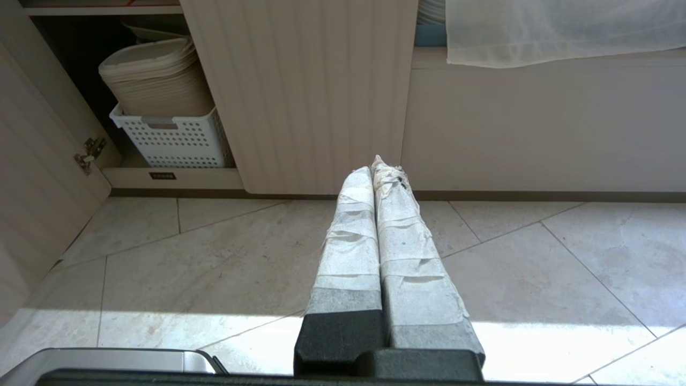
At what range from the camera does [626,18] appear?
610 millimetres

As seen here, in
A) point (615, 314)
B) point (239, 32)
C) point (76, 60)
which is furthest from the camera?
point (76, 60)

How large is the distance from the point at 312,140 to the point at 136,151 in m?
0.559

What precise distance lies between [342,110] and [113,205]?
73.4cm

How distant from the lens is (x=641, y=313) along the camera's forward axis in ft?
2.293

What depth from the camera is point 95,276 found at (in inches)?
32.48

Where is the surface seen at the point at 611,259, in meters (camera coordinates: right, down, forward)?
(0.632, 0.146, 0.787)

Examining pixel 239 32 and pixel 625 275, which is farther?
pixel 625 275

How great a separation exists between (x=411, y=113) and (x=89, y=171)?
81.7 cm

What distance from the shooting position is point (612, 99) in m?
0.675

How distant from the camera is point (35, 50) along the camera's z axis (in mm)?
727

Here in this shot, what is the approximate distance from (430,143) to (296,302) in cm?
46.8

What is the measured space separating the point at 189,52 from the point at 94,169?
0.424 metres

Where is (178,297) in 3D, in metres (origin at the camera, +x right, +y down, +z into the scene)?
(-0.371, 0.228, 0.778)

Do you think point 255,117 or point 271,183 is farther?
point 271,183

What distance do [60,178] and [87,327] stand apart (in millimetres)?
348

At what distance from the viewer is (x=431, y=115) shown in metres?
0.729

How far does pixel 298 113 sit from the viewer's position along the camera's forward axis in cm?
72.8

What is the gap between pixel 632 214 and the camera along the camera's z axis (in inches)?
34.37

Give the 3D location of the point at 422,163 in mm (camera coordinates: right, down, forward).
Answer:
(196, -81, 835)

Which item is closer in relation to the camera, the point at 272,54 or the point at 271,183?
the point at 272,54

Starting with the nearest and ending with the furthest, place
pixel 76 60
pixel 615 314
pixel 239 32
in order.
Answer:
pixel 239 32
pixel 615 314
pixel 76 60

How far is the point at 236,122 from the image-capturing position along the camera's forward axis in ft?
2.473
